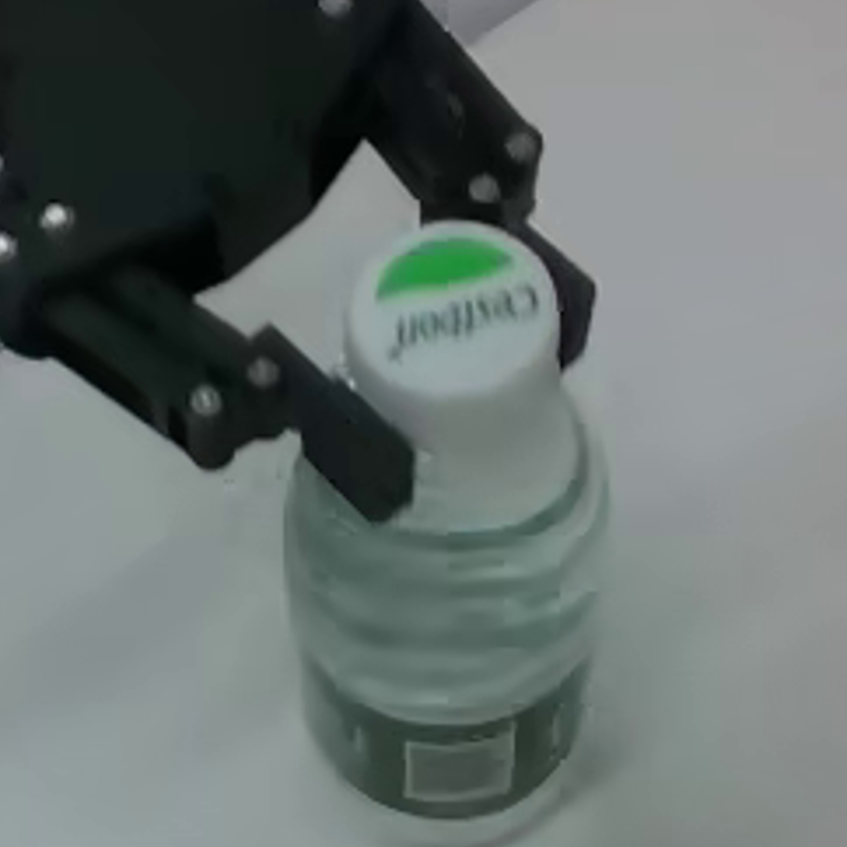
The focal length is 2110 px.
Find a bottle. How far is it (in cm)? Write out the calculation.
Location: (439, 614)
Edges: (290, 513), (596, 549)
Size in the image = √((596 - 290)² + (549 - 513)²) = 308 px
Physical size ≈ 5.6 cm
Depth = focal length × physical size / size in the image = 2110 × 5.6 / 308 = 38.4 cm
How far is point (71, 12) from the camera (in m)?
0.353
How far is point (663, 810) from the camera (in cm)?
44.8
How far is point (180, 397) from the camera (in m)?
0.339
